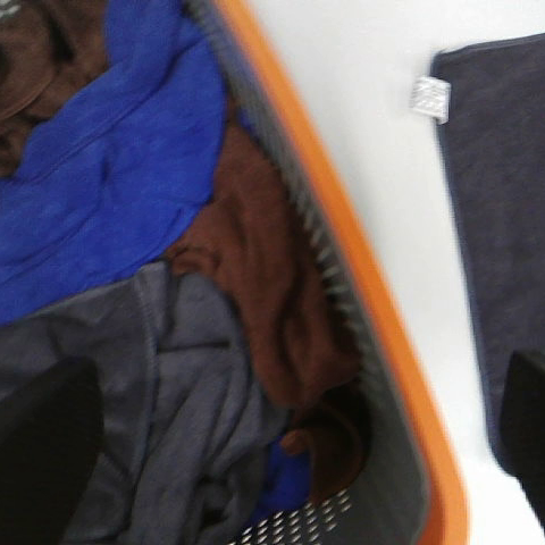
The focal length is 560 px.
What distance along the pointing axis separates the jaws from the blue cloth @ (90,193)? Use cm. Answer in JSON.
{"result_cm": 24.9}
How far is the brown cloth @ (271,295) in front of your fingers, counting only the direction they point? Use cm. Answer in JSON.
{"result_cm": 18.9}
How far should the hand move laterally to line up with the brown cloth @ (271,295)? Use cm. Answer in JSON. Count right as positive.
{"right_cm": -1.5}
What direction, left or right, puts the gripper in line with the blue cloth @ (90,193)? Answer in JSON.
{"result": "left"}
